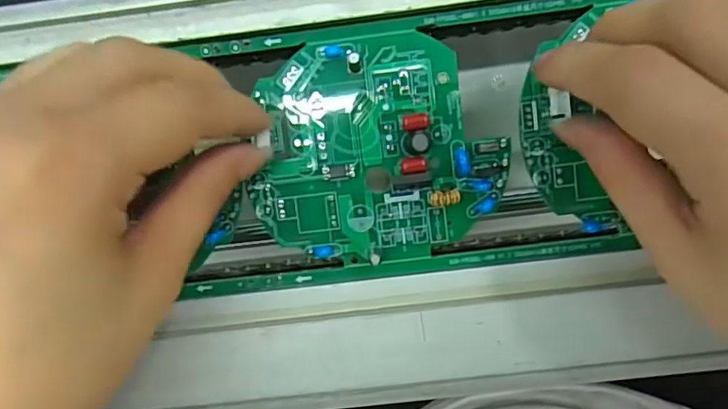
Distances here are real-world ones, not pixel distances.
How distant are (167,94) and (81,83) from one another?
2.0cm

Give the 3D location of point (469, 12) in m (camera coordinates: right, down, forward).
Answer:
(0.038, -0.070, 0.201)

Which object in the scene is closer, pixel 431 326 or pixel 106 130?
pixel 106 130

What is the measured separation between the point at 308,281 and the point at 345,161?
0.049 m

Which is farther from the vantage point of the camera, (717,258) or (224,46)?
(224,46)

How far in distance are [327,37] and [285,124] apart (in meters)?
0.035

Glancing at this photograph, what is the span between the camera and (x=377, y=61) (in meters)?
0.204

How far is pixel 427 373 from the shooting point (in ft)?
0.673

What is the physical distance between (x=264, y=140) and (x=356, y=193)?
41 mm

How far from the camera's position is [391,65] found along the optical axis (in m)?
0.204

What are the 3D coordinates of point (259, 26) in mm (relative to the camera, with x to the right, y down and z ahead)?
(-38, -64, 199)

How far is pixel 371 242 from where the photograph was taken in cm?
21.3

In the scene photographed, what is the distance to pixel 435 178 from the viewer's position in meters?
0.209

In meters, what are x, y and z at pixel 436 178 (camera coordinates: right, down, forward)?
(0.027, -0.010, 0.209)

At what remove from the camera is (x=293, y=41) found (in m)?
0.204

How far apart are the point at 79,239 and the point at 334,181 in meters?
0.103

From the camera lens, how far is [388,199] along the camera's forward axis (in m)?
0.211

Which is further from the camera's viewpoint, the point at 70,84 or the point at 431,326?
the point at 431,326

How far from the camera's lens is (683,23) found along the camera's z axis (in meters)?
0.144

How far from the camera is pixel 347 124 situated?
208mm

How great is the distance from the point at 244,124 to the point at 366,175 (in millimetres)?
55
